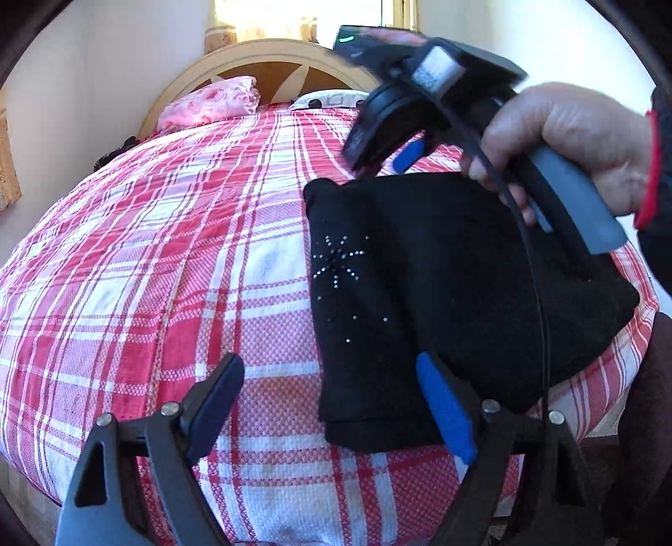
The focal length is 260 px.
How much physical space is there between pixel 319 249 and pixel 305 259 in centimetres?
2.8

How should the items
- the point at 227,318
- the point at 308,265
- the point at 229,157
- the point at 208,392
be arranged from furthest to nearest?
the point at 229,157 → the point at 308,265 → the point at 227,318 → the point at 208,392

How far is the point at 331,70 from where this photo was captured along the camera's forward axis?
126.3 centimetres

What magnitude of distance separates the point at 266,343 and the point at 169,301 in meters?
0.08

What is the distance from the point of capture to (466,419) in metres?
0.06

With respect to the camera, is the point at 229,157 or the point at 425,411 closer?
the point at 425,411

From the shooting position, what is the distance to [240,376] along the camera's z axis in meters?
0.10

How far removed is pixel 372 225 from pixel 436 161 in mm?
396

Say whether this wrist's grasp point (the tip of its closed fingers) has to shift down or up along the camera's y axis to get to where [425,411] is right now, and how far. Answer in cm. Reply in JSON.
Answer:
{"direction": "down", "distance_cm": 1.9}

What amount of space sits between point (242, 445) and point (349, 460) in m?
0.05

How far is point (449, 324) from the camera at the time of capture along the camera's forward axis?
0.12 m

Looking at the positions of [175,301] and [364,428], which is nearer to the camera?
[364,428]

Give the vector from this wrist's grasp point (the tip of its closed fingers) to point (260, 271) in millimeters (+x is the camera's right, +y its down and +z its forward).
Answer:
(-45, -45, 36)

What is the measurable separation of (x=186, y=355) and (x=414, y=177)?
0.18 metres

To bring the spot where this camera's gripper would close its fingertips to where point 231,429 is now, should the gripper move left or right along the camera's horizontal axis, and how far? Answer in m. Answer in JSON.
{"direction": "left", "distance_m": 0.044}

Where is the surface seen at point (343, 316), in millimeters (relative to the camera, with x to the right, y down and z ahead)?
(7, 14, 121)

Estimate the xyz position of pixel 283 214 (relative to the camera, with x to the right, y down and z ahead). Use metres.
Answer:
(-0.038, -0.062, 0.211)

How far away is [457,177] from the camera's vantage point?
0.513 feet

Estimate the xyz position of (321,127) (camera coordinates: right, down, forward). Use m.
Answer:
(-0.021, -0.463, 0.646)

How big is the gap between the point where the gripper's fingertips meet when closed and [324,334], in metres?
0.02

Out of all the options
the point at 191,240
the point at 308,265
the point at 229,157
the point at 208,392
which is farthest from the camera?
the point at 229,157

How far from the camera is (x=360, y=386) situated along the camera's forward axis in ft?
0.33

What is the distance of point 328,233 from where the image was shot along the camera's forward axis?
0.15m

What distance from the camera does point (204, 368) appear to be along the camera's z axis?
11.9cm

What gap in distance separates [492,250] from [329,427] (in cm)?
13.2

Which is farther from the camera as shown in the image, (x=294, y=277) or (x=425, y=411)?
(x=294, y=277)

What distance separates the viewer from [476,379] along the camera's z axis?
10.1 centimetres
